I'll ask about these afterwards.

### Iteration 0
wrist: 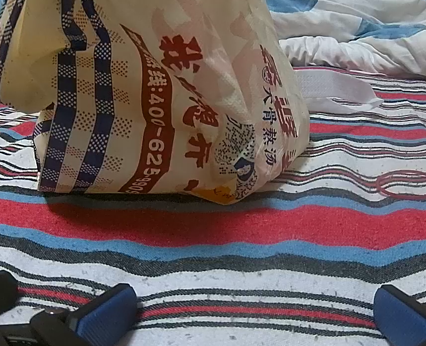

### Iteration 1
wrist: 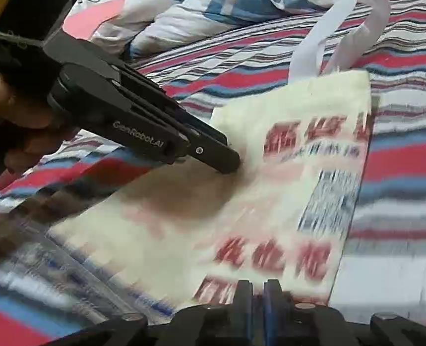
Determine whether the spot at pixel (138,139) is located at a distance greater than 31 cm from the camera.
no
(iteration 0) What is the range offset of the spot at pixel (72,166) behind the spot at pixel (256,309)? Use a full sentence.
With the spot at pixel (256,309) set to zero depth, the spot at pixel (72,166) sits at 3.7 cm.
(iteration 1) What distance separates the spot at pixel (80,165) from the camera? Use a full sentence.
The distance between the lens and the spot at pixel (80,165) is 33.0 cm.
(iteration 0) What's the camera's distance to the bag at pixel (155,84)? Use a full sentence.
From the look of it, the bag at pixel (155,84) is 14.4 cm from the camera.
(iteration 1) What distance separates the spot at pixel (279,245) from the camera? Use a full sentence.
The camera is separated from the spot at pixel (279,245) by 17.4 cm.
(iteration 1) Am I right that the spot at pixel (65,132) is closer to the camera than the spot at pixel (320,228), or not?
no
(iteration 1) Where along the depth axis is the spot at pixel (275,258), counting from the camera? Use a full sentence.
Measured from the camera, the spot at pixel (275,258) is 16.8 cm away.
